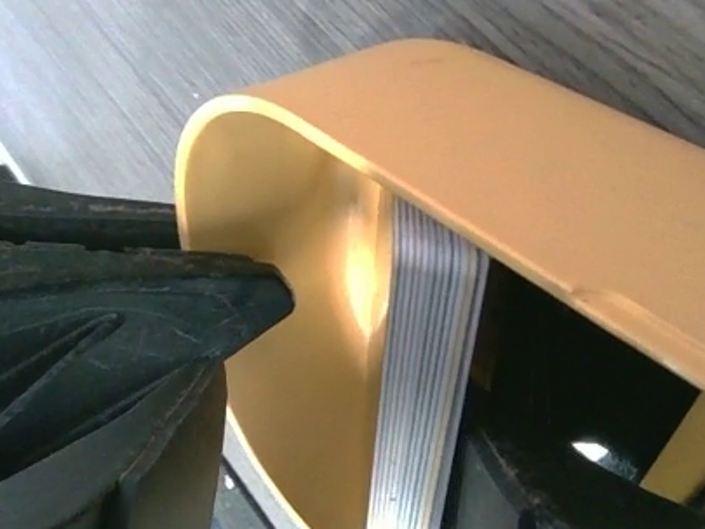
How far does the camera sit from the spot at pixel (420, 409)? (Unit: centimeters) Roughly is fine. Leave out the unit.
11
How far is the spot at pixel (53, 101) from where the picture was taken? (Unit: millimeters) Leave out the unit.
316
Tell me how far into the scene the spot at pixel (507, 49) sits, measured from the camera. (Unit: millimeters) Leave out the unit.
123
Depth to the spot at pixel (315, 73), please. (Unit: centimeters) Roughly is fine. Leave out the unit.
11
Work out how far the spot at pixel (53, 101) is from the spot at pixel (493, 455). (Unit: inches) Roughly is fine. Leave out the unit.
11
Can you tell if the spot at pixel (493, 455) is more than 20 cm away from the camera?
No.
